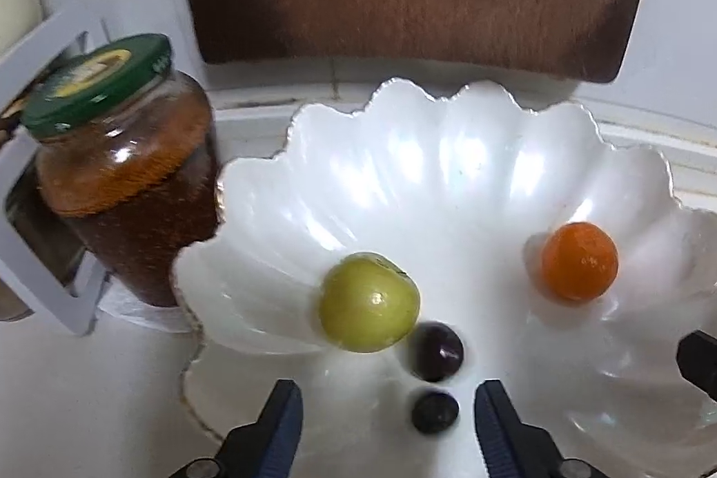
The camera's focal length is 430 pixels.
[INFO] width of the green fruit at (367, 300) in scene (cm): 4.5
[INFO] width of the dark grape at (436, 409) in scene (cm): 2.1
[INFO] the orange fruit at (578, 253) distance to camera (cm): 21.1
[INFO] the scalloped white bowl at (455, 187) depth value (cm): 27.3
